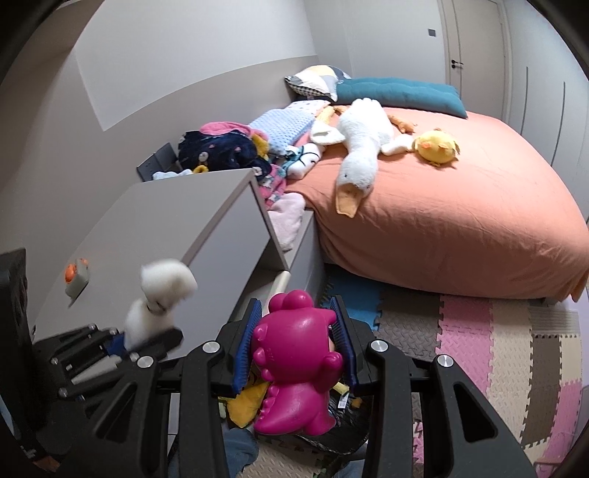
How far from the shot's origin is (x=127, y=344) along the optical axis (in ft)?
0.386

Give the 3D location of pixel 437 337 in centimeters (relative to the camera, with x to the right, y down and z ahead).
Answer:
(58.9, 37.7, 75.6)

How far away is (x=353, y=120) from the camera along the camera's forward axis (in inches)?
34.55

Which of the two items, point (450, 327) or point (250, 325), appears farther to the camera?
point (450, 327)

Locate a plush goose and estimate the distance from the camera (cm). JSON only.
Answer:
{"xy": [363, 147], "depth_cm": 77.8}

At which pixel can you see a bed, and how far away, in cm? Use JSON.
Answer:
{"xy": [460, 206], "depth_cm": 62.2}

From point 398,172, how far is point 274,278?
61.2cm

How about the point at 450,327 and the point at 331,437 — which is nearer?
the point at 331,437

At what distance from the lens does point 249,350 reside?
0.282ft

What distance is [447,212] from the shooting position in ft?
2.078

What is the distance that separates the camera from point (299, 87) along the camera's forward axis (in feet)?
4.699

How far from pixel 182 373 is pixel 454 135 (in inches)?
58.97

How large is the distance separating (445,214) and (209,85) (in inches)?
43.54

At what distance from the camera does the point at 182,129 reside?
2.376 ft

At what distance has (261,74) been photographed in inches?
44.15

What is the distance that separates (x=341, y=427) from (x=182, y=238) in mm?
783

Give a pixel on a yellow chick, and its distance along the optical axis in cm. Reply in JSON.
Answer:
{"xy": [438, 147], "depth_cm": 73.8}

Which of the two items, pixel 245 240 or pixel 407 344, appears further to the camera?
pixel 407 344

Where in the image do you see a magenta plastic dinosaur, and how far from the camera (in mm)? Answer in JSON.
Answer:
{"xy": [295, 368], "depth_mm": 78}

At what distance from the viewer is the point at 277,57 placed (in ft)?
4.081

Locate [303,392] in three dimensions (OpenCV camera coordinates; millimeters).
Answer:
(3, 58, 77)
